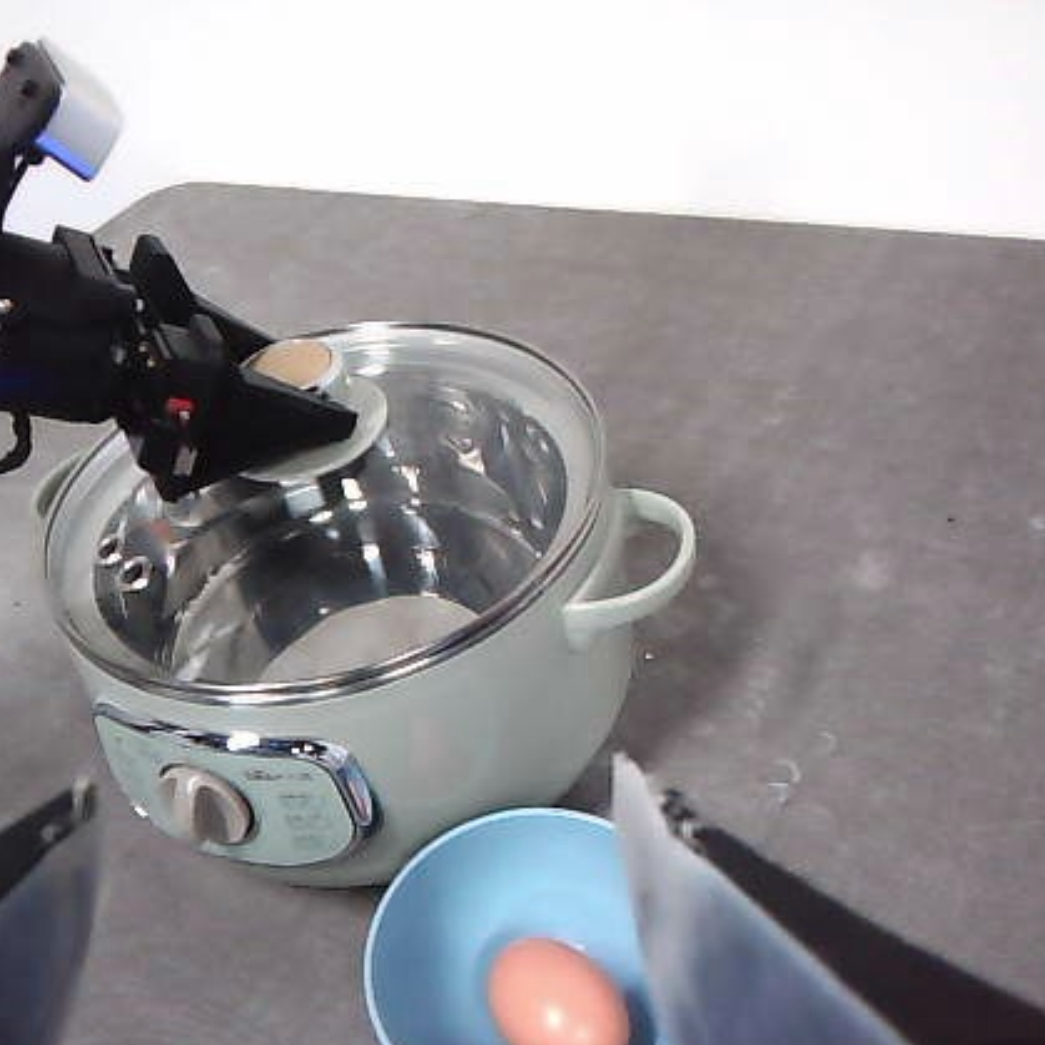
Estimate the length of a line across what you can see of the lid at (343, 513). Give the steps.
Real size ≈ 22.8 cm
Opposite edges: (78, 645), (585, 394)
Apparent size = √((585 - 78)² + (645 - 394)²) = 566 px
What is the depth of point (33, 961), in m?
0.107
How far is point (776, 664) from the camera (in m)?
0.524
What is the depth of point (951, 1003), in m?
0.085
